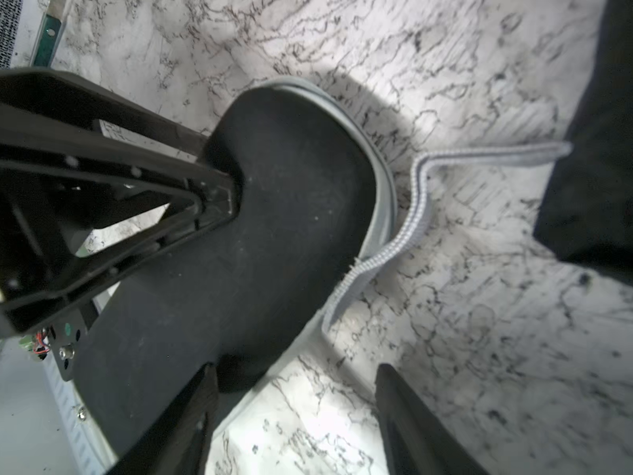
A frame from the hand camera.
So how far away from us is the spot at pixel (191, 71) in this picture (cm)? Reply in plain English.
The spot at pixel (191, 71) appears at a camera distance of 16.4 cm.

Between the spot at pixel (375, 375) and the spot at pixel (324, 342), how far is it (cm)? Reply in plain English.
Going straight from the spot at pixel (324, 342) to the spot at pixel (375, 375) covers 2.5 cm.

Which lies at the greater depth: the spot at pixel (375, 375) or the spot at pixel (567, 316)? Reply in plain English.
Of the spot at pixel (375, 375) and the spot at pixel (567, 316), the more remote from the camera is the spot at pixel (375, 375).

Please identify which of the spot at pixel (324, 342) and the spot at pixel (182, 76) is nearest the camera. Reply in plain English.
Looking at the spot at pixel (324, 342) and the spot at pixel (182, 76), what sits nearer the lens is the spot at pixel (324, 342).

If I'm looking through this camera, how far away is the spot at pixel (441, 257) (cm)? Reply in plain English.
The spot at pixel (441, 257) lies at roughly 10.4 cm from the camera.

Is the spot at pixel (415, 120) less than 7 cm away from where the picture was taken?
Nope

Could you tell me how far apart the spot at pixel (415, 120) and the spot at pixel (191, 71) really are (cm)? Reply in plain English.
The real-world distance between the spot at pixel (415, 120) and the spot at pixel (191, 71) is approximately 14.4 cm.

